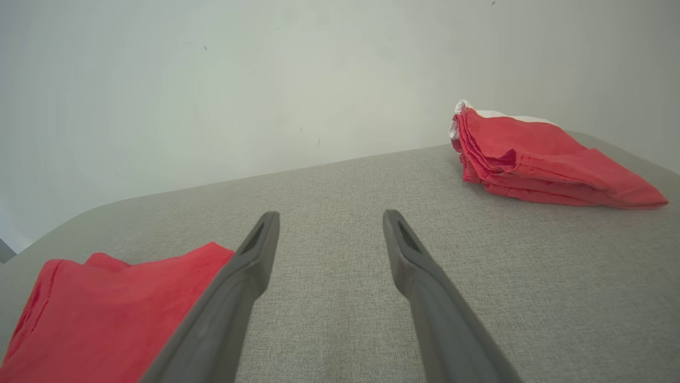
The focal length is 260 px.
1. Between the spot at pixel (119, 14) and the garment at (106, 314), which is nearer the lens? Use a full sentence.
In the depth comparison of the garment at (106, 314) and the spot at pixel (119, 14), the closer one is the garment at (106, 314).
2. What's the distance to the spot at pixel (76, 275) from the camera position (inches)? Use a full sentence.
The depth of the spot at pixel (76, 275) is 8.9 in.
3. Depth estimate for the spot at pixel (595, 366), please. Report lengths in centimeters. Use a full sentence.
Measured from the camera, the spot at pixel (595, 366) is 14.1 cm away.
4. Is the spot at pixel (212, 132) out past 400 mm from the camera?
yes
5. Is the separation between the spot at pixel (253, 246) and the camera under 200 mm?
yes
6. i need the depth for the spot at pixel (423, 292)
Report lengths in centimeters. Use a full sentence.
The spot at pixel (423, 292) appears at a camera distance of 7.4 cm.
